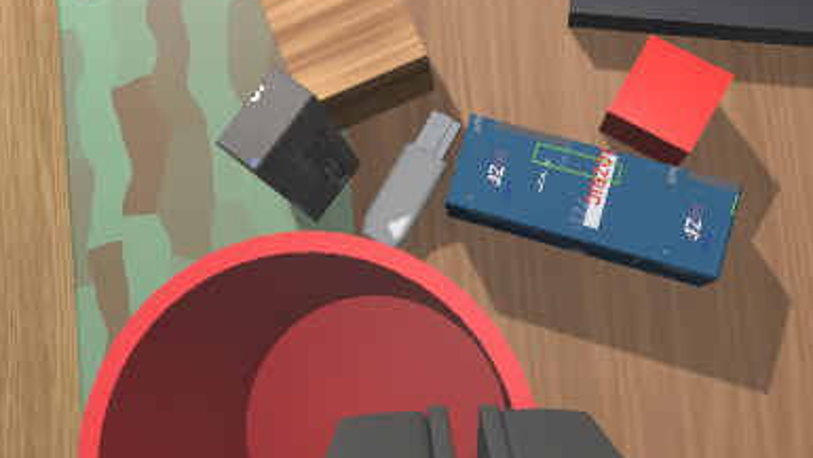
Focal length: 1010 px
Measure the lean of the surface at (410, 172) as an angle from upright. 89 degrees
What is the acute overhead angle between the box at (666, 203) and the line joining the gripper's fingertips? 19 degrees
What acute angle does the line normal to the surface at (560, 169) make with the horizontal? 90 degrees
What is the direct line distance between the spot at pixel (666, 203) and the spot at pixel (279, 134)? 14 cm
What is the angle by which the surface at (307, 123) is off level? 89 degrees
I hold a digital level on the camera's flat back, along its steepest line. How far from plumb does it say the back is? 81 degrees
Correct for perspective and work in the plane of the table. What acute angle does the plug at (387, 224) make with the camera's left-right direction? 60 degrees
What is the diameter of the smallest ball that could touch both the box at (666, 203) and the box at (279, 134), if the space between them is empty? 4 cm
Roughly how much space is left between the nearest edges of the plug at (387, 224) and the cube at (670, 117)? 5 cm
